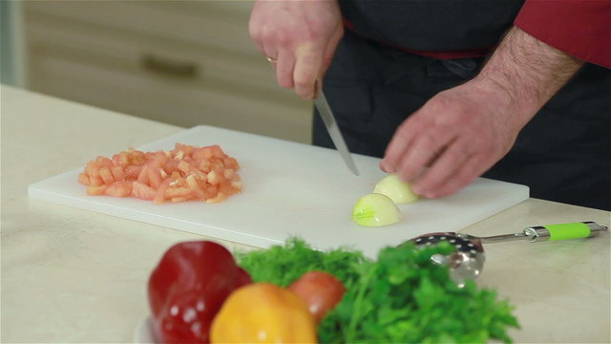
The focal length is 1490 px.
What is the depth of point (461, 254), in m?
1.25
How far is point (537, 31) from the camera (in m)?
1.52
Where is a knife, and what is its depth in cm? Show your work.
Location: (333, 129)
Endpoints: (314, 86), (355, 175)
Apparent size = √((355 - 314)² + (175 - 86)²) = 98 px
True size ≈ 10.4 cm
Distance = focal length × true size / apparent size = 1490 × 10.4 / 98 = 158.1 cm
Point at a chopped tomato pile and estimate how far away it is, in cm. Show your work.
Location: (164, 174)
Endpoints: (78, 176), (237, 174)
Apparent size = √((237 - 78)² + (176 - 174)²) = 159 px
True size ≈ 16.0 cm
Distance = focal length × true size / apparent size = 1490 × 16.0 / 159 = 149.9 cm
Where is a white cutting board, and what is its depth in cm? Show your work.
Location: (291, 199)
Endpoints: (31, 187), (524, 199)
Apparent size = √((524 - 31)² + (199 - 187)²) = 493 px
True size ≈ 49.1 cm
Distance = focal length × true size / apparent size = 1490 × 49.1 / 493 = 148.4 cm
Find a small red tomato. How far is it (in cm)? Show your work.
Location: (319, 291)
Endpoints: (295, 281), (338, 302)
Apparent size = √((338 - 295)² + (302 - 281)²) = 48 px
True size ≈ 3.6 cm
Distance = focal length × true size / apparent size = 1490 × 3.6 / 48 = 111.8 cm
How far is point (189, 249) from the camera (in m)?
1.12
